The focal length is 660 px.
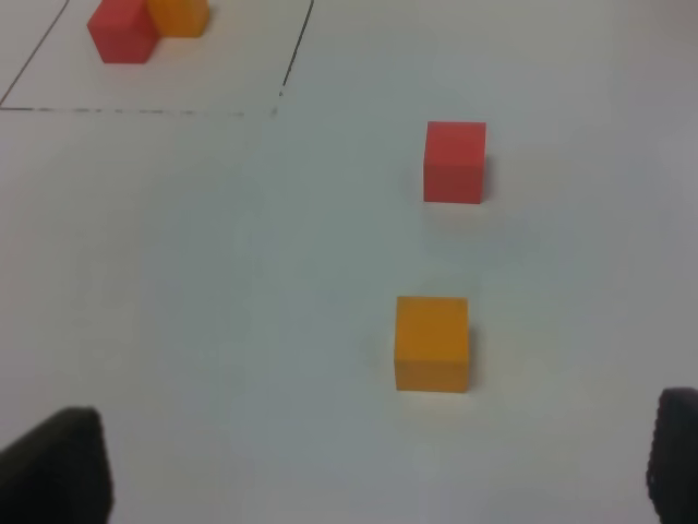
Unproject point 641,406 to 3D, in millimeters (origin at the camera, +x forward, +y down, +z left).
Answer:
(373, 80, -161)

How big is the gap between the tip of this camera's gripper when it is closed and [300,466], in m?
0.255

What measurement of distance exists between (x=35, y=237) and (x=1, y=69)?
0.219m

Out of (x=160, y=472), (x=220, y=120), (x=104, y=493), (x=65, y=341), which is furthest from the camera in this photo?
(x=220, y=120)

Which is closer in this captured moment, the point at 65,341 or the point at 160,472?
the point at 160,472

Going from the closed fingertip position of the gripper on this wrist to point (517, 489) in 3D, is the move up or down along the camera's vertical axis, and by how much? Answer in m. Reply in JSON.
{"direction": "down", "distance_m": 0.088}

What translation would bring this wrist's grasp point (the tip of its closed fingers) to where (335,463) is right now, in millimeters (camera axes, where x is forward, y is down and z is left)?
(241, 79, 11)

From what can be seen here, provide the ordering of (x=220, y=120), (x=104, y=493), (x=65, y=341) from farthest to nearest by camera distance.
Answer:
(x=220, y=120) → (x=65, y=341) → (x=104, y=493)

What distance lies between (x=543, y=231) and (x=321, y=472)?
220mm

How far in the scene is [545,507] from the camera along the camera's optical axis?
342mm

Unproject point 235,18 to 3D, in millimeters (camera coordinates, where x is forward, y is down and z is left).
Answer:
(629, -230, 109)

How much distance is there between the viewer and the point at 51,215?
1.589 feet

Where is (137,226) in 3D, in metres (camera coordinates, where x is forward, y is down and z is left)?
(0.474, -0.026, 0.152)

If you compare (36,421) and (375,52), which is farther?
(375,52)

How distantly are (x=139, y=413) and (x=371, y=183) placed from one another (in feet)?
0.736

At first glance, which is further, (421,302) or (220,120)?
(220,120)

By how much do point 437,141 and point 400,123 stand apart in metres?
0.080

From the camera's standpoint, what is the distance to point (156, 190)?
0.496 metres

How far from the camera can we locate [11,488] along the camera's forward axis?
0.305 feet

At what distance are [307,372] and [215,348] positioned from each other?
0.060 meters

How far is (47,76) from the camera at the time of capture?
0.588 metres

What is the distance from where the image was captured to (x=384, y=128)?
1.724 feet

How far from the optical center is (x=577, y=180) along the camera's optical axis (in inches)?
18.90

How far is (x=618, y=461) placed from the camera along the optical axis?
35.4 cm

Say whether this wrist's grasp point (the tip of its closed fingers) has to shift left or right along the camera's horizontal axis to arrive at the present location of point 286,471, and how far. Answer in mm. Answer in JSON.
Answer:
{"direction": "left", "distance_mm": 38}

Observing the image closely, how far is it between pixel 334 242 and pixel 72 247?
0.182 metres

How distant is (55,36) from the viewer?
626 mm
